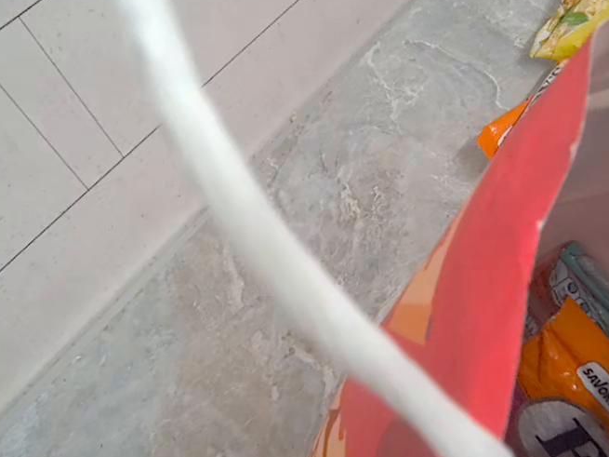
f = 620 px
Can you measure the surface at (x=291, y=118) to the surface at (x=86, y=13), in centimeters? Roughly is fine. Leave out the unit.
19
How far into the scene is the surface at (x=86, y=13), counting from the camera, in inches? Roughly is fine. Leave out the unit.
20
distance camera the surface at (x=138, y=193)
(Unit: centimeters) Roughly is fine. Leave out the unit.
59
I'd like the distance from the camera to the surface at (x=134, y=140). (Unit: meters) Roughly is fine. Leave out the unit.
0.57
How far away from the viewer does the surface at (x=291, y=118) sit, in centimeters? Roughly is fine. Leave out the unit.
63
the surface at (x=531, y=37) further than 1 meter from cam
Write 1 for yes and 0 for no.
0
